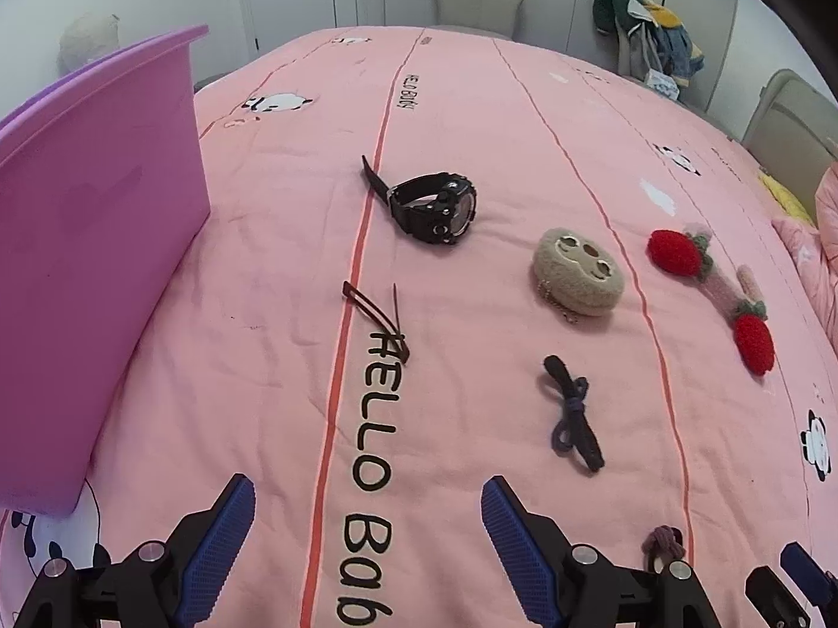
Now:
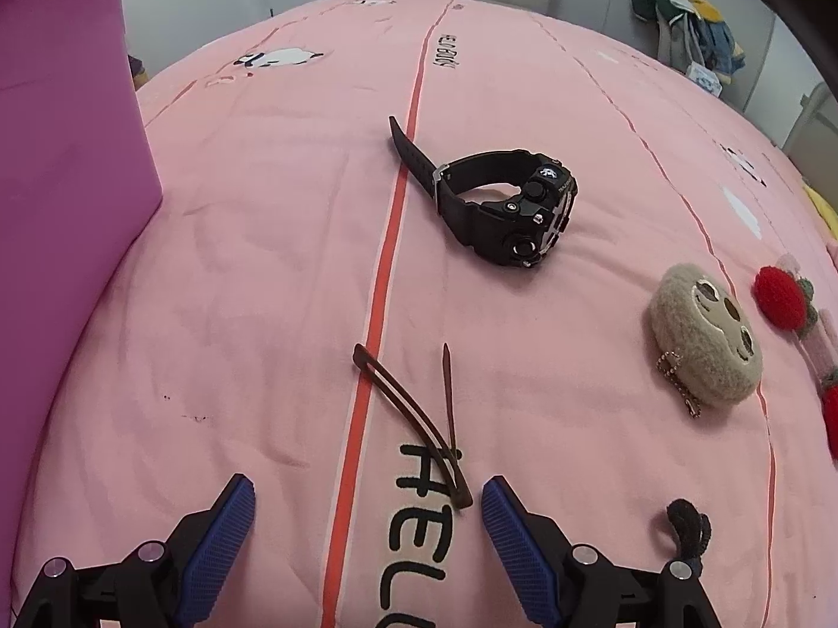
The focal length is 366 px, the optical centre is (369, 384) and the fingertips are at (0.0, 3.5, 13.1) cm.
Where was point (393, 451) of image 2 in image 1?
[366, 336]
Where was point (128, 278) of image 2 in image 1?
[195, 257]
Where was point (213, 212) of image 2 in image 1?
[250, 219]
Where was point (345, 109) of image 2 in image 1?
[331, 149]
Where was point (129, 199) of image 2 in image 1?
[187, 205]
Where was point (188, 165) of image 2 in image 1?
[225, 188]
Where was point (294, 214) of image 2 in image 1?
[304, 220]
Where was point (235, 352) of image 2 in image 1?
[274, 292]
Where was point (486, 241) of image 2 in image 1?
[418, 229]
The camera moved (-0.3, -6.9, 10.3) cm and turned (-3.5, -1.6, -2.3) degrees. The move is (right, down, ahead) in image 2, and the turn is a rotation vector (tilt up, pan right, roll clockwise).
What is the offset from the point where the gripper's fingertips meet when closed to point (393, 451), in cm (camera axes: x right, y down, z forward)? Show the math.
In image 1: (366, 336)
Lens distortion: small
With the camera's turn undone = (366, 336) rotated by (3.5, 1.6, 2.3) degrees = (379, 313)
Shift in y = 313 - 451 = -138 px
Pixels from centre = 313 - 384 = -71 px
Depth = (focal length · move down - pixels from centre · move ahead) / shift = (366 · (-6.9) - (-71) · 10.3) / (-138) = (-2525.4 - (-731.3)) / (-138) = -1794.1 / (-138) = 13.0 cm
Right of the camera = (x - centre x) · depth / focal length = (393 - 369) · 13.0 / 366 = 0.9 cm
Down from the camera = (y - centre y) · depth / focal length = (451 - 384) · 13.0 / 366 = 2.4 cm
From the fingertips = (right, down, depth) - fingertips = (0.9, 2.4, 13.0) - (0.0, 3.5, 13.1) = (0.9, -1.1, -0.1) cm
Between the fingers? maybe
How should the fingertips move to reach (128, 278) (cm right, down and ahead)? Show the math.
In image 1: (195, 257)
Lens distortion: too large to triangulate
Estimated depth ≈ 16.0 cm
Right of the camera ≈ -13.0 cm
Down from the camera ≈ -5.7 cm
From the fingertips = (right, down, depth) - fingertips = (-13.0, -5.7, 16.0) - (0.0, 3.5, 13.1) = (-13.0, -9.2, 2.9) cm
Between the fingers? no
